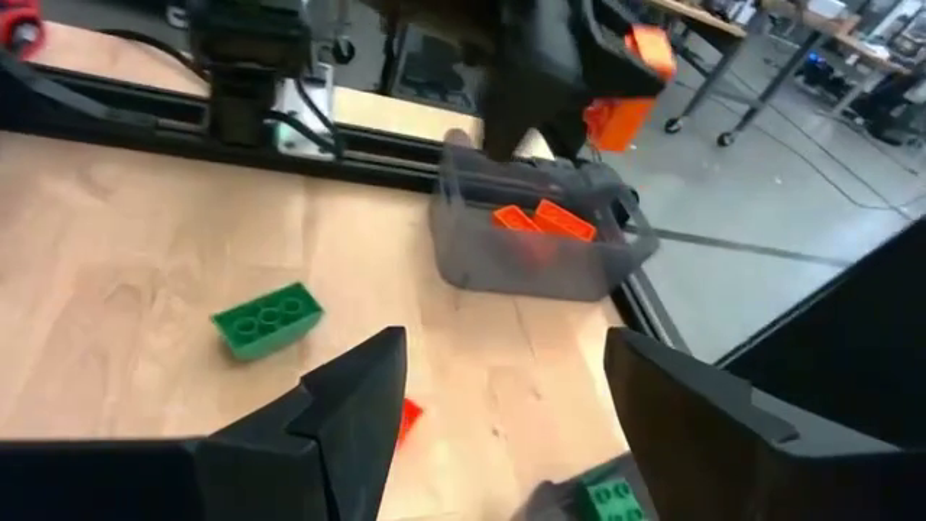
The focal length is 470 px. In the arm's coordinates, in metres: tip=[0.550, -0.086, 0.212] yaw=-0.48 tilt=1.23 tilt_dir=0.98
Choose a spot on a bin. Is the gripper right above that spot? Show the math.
Bin: pixel (538, 235)
Spot straight below the gripper: below the image
Error right in the image ≈ 0.091 m
Error up in the image ≈ 0.231 m
Image right, in the arm's axes = (cos(yaw), sin(yaw)) = (cos(-0.48), sin(-0.48)) = (0.887, -0.462)
Image up, in the arm's axes = (-sin(yaw), cos(yaw)) = (0.462, 0.887)
Move = error right × image right + error up × image up = 0.091 × (0.887, -0.462) + 0.231 × (0.462, 0.887) = (0.187, 0.163) m
New position = tip + move = (0.550, -0.086) + (0.187, 0.163) = (0.737, 0.077) m
Distance to move = √(0.187² + 0.163²) = 0.248 m
Lined up (within 0.02 m)? 0.248 ≥ 0.02, so no
